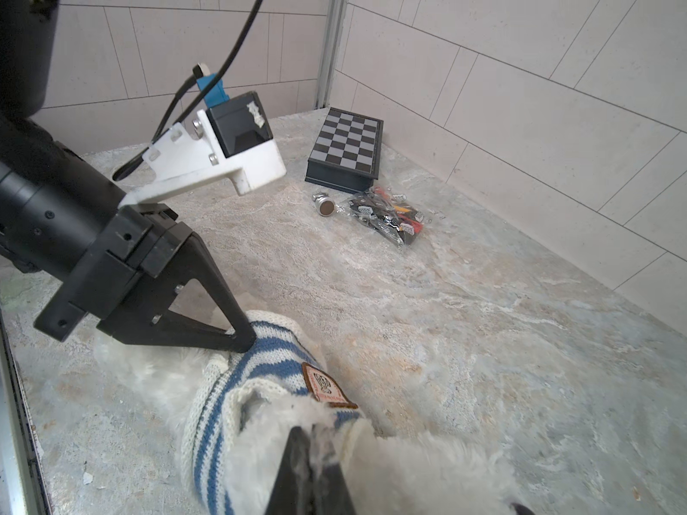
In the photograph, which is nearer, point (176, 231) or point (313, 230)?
point (176, 231)

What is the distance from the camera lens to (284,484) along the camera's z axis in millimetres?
69

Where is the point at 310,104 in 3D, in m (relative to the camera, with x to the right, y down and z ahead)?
(-0.098, -0.388, 0.813)

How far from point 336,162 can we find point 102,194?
42.3 cm

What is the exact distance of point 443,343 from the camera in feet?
1.201

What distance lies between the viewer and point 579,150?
1.737ft

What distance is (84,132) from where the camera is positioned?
0.476 metres

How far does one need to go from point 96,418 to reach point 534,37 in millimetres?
734

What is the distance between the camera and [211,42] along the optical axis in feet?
1.843

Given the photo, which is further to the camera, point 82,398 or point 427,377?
point 427,377

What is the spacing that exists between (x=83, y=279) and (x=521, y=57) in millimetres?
656

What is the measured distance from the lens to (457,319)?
0.399 meters

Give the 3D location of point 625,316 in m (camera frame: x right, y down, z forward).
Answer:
(0.409, 0.084, 0.491)

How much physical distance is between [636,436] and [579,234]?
309 millimetres

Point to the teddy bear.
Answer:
(419, 470)

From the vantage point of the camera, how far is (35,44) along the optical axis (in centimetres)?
9.7

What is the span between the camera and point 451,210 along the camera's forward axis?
580 mm
